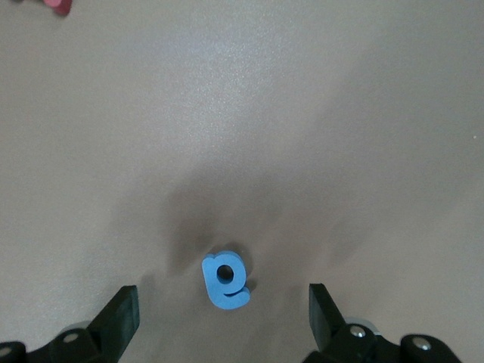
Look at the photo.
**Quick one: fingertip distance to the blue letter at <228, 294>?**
6 mm

